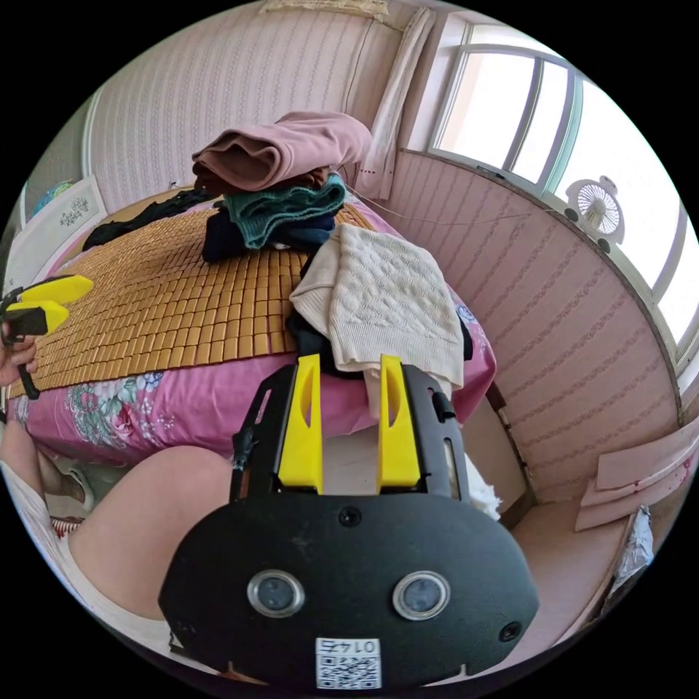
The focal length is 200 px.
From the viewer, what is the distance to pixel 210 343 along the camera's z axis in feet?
1.062

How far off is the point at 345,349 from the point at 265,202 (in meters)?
0.379

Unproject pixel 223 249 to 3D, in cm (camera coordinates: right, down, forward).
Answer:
(-32.8, -27.6, 42.6)

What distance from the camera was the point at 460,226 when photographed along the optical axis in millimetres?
1030

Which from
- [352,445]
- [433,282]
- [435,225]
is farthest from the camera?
[435,225]

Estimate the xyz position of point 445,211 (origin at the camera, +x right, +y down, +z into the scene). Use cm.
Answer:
(64.9, -98.2, 109.3)

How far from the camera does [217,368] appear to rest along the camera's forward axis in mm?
302

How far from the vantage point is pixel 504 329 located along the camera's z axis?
929 mm

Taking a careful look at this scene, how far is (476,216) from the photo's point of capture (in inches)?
35.39

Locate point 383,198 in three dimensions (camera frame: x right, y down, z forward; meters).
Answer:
(0.323, -1.544, 1.638)

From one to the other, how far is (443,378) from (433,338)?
73 mm

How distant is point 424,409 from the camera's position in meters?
0.080

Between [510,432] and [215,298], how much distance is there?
1.477m

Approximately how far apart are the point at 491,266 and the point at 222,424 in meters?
1.328

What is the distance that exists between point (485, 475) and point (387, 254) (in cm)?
114.3

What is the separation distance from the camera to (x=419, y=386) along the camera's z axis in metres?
0.091

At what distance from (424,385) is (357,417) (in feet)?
0.930

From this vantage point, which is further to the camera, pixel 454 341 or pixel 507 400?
pixel 507 400

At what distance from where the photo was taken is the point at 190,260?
0.455 m

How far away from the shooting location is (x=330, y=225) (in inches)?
19.96

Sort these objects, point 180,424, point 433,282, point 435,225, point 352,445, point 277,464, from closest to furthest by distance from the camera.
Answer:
point 277,464
point 180,424
point 433,282
point 352,445
point 435,225

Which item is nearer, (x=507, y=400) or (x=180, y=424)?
(x=180, y=424)

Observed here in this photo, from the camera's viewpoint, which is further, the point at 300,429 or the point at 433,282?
the point at 433,282
